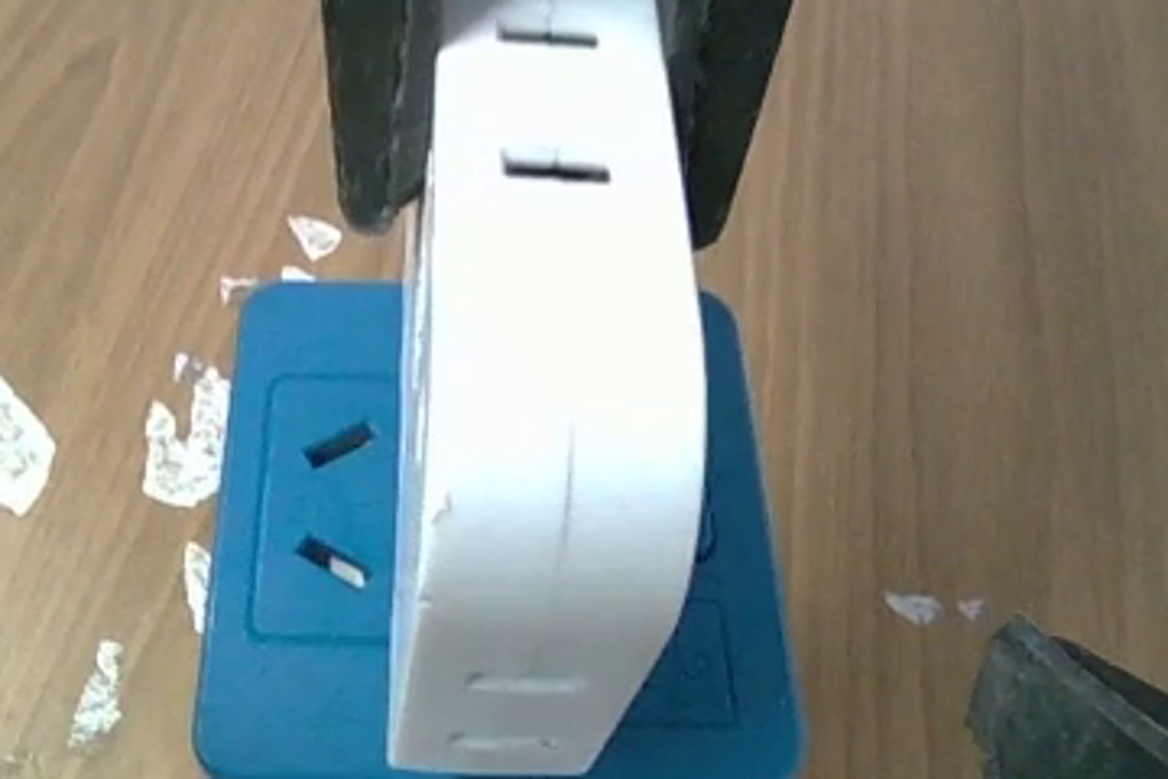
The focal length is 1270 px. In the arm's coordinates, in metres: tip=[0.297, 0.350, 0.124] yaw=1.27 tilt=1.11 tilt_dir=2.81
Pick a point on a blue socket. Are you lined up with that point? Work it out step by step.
Blue socket: at (309, 637)
Where the gripper would land if lowered vertically: (433, 720)
Offset right in the image ≈ -0.011 m
Offset up in the image ≈ 0.015 m
Image right, in the arm's axes = (cos(yaw), sin(yaw)) = (cos(1.27), sin(1.27)) = (0.296, 0.955)
Image up, in the arm's axes = (-sin(yaw), cos(yaw)) = (-0.955, 0.296)
Move = offset right · image right + offset up · image up = -0.011 · (0.296, 0.955) + 0.015 · (-0.955, 0.296) = (-0.018, -0.006) m
Goal = tip + move = (0.297, 0.350) + (-0.018, -0.006) = (0.279, 0.344) m
Length of the move = √((-0.018)² + (-0.006)²) = 0.019 m
Lined up (within 0.02 m)? 0.019 < 0.02, so yes
